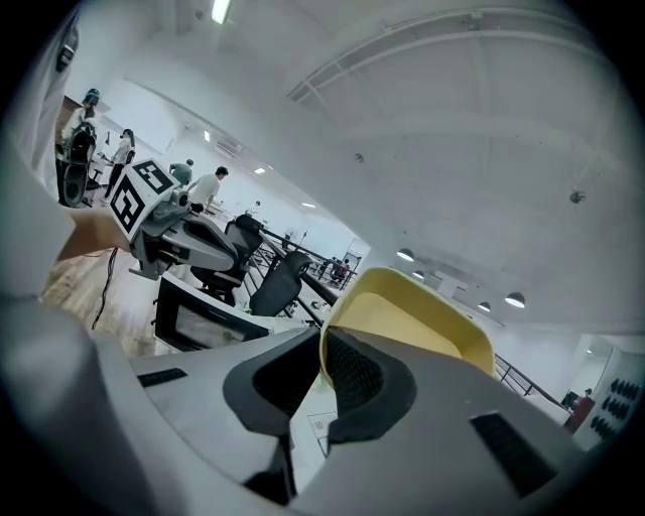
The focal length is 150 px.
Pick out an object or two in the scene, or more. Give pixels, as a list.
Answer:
- container (403, 318)
- microwave (197, 320)

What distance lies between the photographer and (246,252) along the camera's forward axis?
5.945 ft
